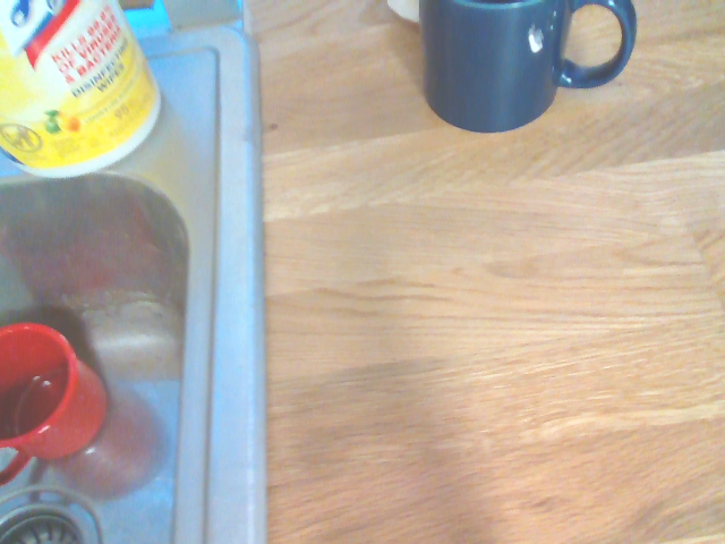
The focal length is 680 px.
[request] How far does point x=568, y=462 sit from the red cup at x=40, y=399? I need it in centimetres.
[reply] 42.9 cm
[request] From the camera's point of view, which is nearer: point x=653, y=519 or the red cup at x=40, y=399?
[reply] point x=653, y=519
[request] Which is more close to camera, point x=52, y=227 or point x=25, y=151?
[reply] point x=25, y=151
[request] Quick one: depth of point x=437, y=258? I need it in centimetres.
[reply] 37.2 cm
